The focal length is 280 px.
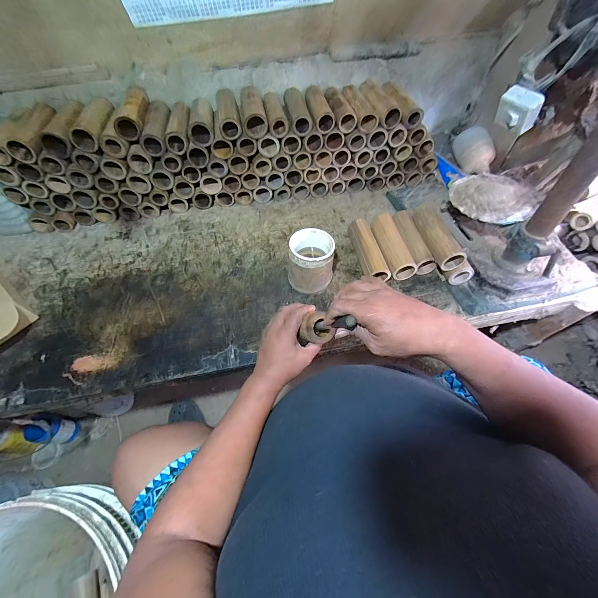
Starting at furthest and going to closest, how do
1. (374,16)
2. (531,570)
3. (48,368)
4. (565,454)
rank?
(374,16) → (48,368) → (565,454) → (531,570)

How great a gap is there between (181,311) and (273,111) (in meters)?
0.551

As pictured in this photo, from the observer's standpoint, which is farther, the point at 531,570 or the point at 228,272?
the point at 228,272

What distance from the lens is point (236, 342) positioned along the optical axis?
60.5cm

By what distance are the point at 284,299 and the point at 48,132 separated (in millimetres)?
651

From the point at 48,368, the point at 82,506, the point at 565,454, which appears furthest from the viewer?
the point at 48,368

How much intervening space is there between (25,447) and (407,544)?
1.287 metres

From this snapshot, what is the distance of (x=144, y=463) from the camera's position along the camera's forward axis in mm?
478

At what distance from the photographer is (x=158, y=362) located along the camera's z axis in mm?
590

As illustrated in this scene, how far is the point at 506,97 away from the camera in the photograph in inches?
15.15

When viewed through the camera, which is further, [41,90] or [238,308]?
[41,90]

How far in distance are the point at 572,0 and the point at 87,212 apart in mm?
1065

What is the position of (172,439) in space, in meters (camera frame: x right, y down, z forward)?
(-0.232, 0.257, 0.515)

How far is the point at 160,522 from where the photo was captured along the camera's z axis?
0.989 feet

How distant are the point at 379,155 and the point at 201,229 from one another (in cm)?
55.3

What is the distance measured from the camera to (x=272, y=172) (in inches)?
31.02

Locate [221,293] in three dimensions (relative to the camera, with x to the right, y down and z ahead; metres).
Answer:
(-0.186, -0.012, 0.675)

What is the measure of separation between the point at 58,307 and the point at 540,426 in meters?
0.905

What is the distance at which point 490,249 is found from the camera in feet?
2.177

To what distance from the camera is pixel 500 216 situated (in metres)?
0.592

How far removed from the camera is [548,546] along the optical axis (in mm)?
182

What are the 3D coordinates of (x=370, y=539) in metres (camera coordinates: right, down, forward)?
(0.051, 0.172, 0.201)

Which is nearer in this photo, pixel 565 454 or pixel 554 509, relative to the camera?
pixel 554 509
